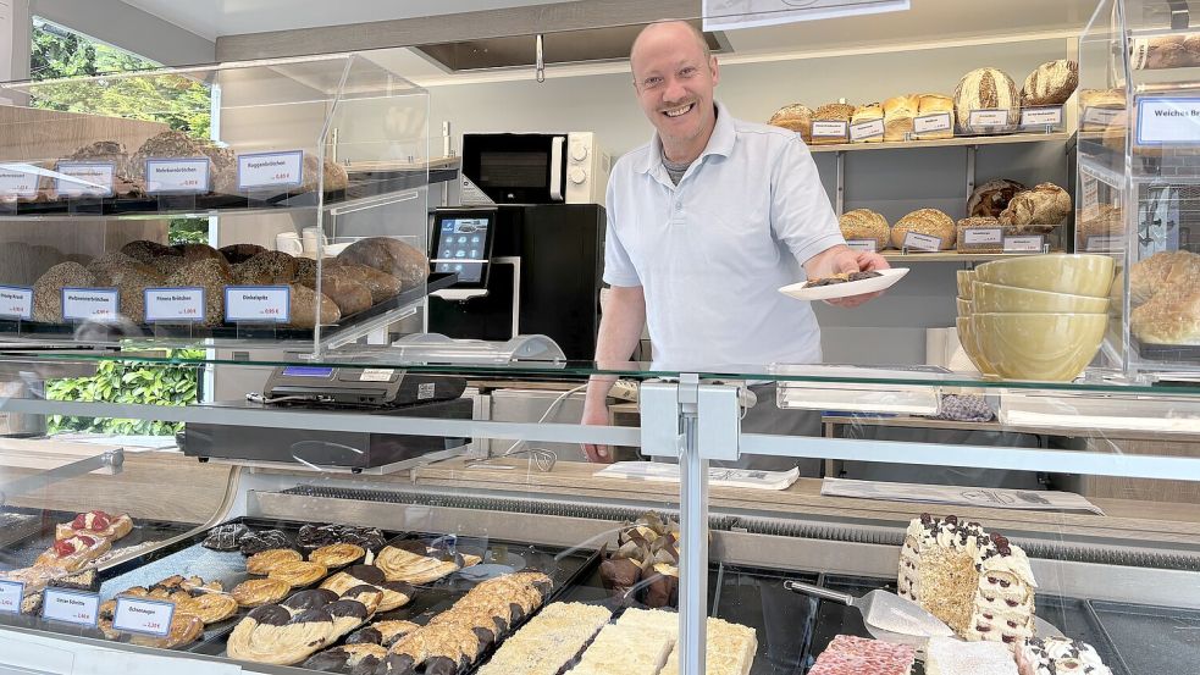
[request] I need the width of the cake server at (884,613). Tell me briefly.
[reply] That'd be about 0.07 m.
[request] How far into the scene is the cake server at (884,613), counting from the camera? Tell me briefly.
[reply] Close to 1.64 m.
